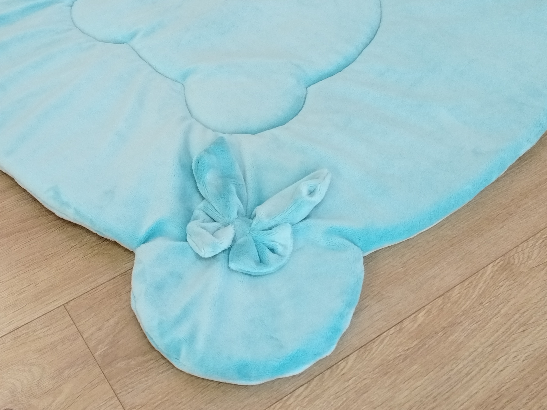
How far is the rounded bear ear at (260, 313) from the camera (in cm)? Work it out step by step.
Edge pixels: (131, 302), (362, 279)
True span ~ 25.5 cm
Span in pixels = sqrt((362 - 131)**2 + (302 - 279)**2) = 232 px
Focal length ~ 770 px
Distance from the camera = focal length * true span / span in pixels = 770 * 25.5 / 232 = 84.6 cm
